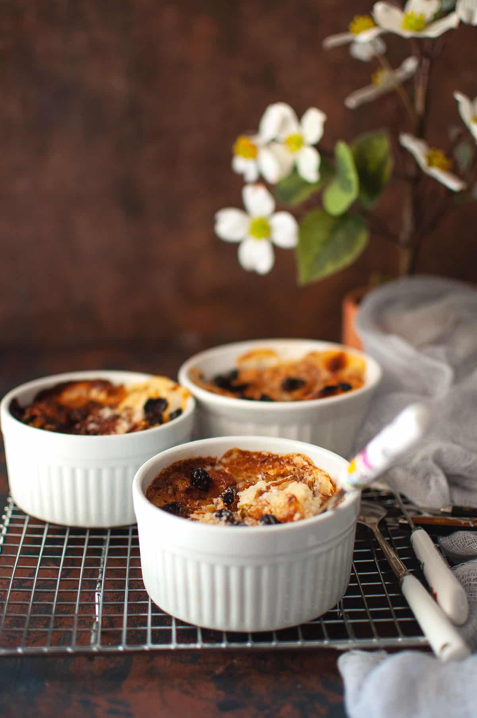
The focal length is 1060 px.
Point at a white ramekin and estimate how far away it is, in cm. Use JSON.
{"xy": [245, 552], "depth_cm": 42.1}
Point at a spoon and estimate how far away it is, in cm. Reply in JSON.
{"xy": [417, 595], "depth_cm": 43.7}
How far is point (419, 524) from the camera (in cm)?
50.0
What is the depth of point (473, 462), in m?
0.540
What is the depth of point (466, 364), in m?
0.631
